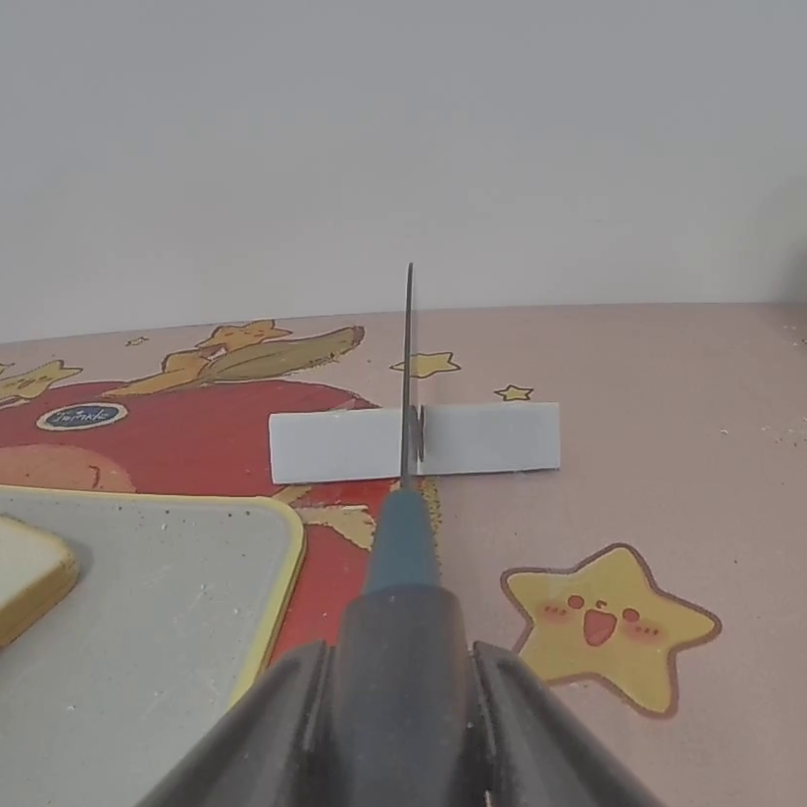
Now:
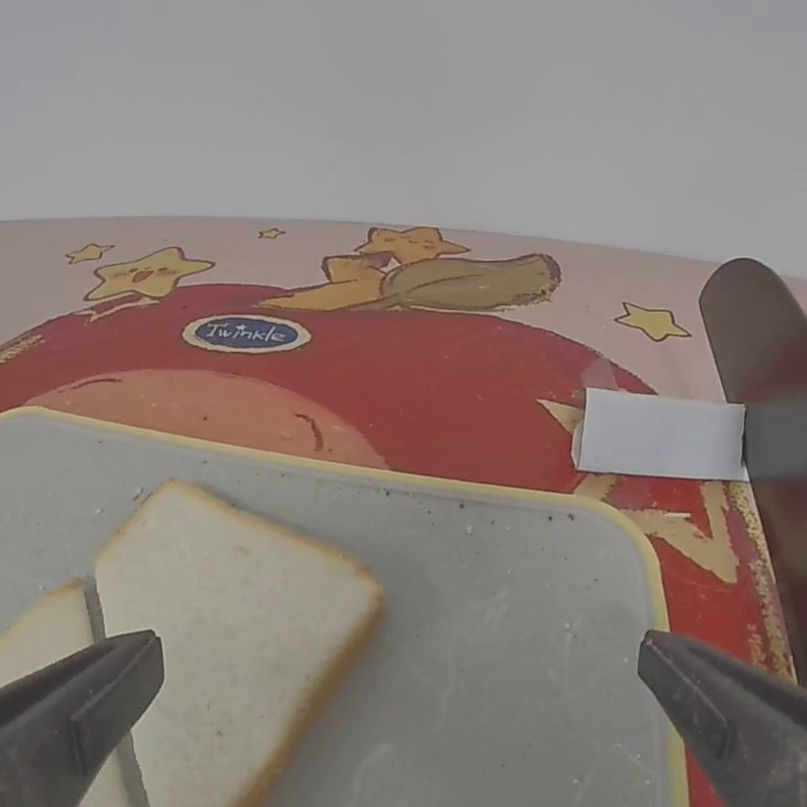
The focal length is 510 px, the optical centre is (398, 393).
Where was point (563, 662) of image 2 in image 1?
[187, 611]
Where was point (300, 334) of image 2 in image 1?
[120, 412]
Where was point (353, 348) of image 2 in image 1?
[153, 418]
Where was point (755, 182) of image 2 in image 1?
[545, 225]
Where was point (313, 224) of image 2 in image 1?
[173, 330]
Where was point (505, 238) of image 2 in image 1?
[329, 319]
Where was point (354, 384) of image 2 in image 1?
[140, 442]
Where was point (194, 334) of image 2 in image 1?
[45, 421]
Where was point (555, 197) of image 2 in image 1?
[366, 276]
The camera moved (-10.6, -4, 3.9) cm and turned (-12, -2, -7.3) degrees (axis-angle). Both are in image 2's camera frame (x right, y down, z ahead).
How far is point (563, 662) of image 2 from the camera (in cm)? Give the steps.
Same point in image 1: (187, 611)
Lens distortion: too large to triangulate
Depth: about 11.6 cm
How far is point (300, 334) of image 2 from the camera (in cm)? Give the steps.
Same point in image 1: (120, 412)
Lens distortion: too large to triangulate
Depth: about 24.7 cm
